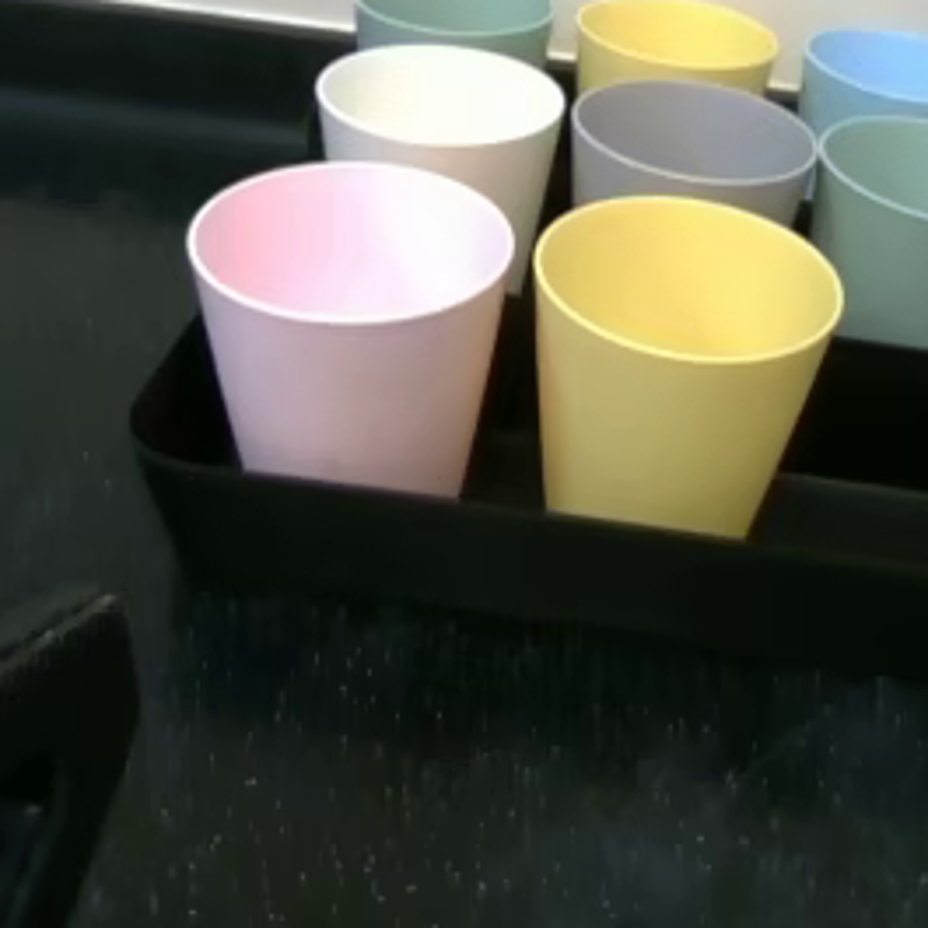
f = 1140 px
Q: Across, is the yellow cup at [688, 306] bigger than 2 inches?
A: Yes
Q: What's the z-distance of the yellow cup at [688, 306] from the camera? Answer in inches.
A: 12.5 inches
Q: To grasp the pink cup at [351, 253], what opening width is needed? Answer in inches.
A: 2.6 inches
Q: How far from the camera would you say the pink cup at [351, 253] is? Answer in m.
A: 0.310 meters
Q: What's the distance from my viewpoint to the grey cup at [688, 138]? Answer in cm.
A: 38.8 centimeters
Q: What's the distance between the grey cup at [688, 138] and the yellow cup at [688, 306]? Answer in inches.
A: 3.6 inches
